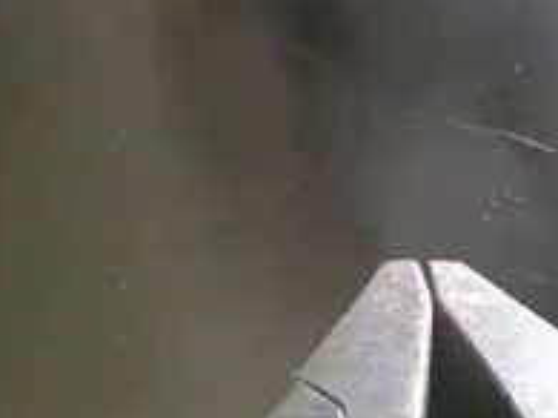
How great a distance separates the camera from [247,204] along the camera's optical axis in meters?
0.283

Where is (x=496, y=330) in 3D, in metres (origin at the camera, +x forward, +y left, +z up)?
(0.084, -0.020, -0.011)

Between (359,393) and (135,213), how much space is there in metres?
0.218

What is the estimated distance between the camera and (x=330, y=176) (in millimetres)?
287

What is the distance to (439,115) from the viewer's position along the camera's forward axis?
0.983 ft

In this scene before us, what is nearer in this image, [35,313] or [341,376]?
[341,376]

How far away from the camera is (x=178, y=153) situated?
300mm

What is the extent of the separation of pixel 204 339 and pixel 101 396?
0.097ft

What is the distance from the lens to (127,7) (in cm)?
35.7

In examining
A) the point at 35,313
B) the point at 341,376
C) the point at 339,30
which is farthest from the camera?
the point at 339,30

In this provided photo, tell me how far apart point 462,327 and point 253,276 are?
18.1cm

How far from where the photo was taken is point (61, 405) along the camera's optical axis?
24.4 centimetres

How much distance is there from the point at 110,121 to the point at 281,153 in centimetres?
6.1

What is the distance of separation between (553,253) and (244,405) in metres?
0.095

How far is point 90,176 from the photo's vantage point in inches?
11.74

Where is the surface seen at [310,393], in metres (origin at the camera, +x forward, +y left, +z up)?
(0.073, -0.003, -0.014)

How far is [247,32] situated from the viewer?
0.339 m

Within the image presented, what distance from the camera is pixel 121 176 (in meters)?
0.297

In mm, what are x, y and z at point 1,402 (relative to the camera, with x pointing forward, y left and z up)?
(247, 71, -49)

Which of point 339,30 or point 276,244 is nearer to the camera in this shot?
point 276,244

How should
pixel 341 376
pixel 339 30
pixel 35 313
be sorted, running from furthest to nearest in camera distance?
pixel 339 30 → pixel 35 313 → pixel 341 376

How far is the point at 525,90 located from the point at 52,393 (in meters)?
0.174
